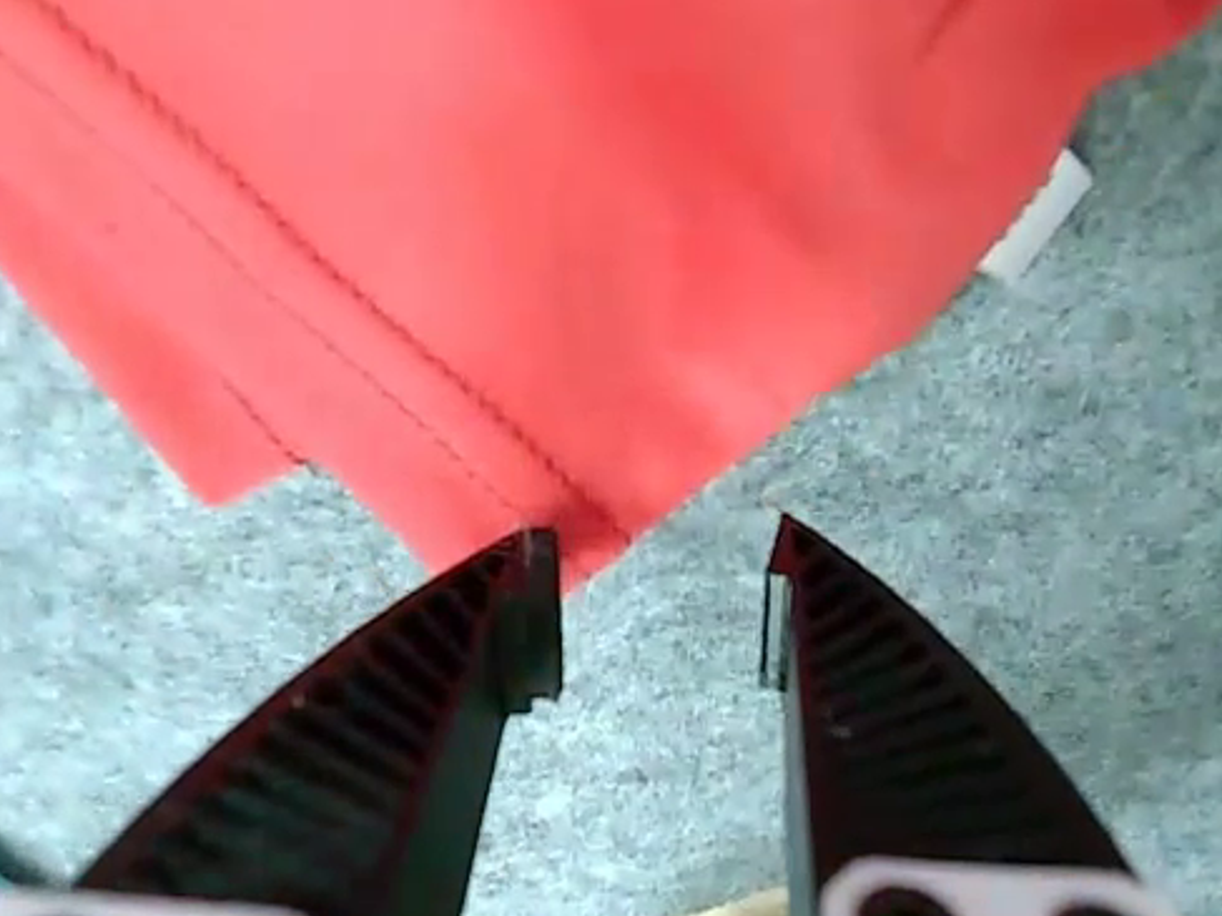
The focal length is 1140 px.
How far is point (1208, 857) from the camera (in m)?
0.20
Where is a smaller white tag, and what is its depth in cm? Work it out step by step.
Location: (1035, 219)
Edge pixels: (995, 277), (1080, 162)
Size in the image = sqrt((1080 - 995)^2 + (277 - 162)^2) = 143 px
Real size: about 1.5 cm
Distance from the camera = focal length * real size / size in the image = 1140 * 1.5 / 143 = 12.0 cm
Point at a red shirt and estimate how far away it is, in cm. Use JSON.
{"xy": [580, 116], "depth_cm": 12.1}
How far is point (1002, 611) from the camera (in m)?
0.16
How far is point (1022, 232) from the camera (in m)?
0.13
